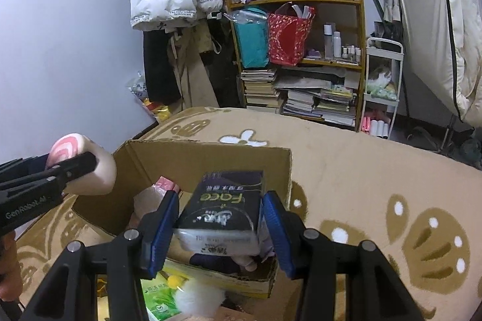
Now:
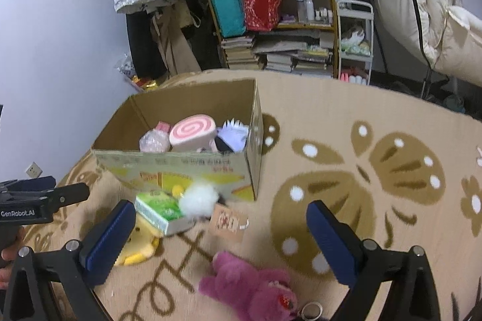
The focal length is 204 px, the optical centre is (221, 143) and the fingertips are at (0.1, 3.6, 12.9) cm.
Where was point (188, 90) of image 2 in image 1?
[201, 147]
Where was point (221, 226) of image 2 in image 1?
out of view
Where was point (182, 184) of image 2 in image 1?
[181, 276]
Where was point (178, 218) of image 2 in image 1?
[172, 315]
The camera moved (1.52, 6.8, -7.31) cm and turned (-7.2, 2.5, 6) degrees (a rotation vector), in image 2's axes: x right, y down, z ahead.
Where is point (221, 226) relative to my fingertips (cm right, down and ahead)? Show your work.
In image 1: out of view, so can't triangulate
Depth by eye ≈ 23.8 cm
Right of the camera ≈ 0.1 cm
Down from the camera ≈ 10.4 cm
From the fingertips = (right, down, depth) - fingertips = (0.1, 10.4, 23.8) - (0.1, 3.6, 12.9) = (0.0, 6.8, 10.9) cm
Would closing now pinch that exact spot? no
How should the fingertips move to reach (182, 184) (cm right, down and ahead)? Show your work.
In image 1: (181, 276)
Lens distortion: too large to triangulate
Depth by eye ≈ 27.6 cm
Right of the camera ≈ -5.5 cm
Down from the camera ≈ 5.8 cm
From the fingertips = (right, down, depth) - fingertips = (-5.5, 5.8, 27.6) - (0.1, 3.6, 12.9) = (-5.6, 2.2, 14.7) cm
Would closing now pinch that exact spot? no
